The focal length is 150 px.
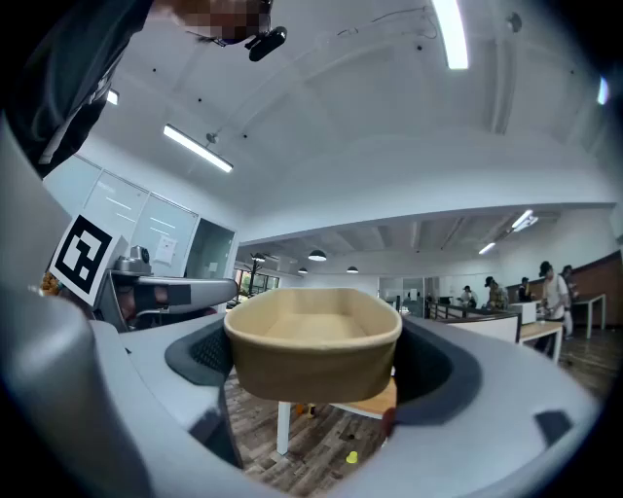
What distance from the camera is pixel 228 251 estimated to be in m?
3.26

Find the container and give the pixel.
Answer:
[314, 345]

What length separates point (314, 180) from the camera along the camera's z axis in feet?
8.73

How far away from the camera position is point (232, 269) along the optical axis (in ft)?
10.66

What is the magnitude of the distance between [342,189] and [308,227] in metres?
0.83

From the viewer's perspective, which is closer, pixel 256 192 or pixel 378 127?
pixel 378 127

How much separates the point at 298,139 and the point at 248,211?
2274 millimetres

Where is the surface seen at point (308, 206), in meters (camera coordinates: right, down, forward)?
(-0.083, -0.707, 2.549)

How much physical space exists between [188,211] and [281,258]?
14.698 ft

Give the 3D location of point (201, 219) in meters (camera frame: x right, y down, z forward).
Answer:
(-2.474, -0.609, 2.807)

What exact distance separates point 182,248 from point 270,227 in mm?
1876

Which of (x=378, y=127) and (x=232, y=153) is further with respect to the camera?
(x=232, y=153)

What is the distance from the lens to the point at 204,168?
272.6 centimetres

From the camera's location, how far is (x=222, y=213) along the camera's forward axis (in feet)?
10.50

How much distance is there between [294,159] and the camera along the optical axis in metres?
2.86

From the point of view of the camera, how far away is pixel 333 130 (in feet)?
7.01

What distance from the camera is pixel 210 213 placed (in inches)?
116.71

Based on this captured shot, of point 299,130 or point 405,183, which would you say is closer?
point 405,183
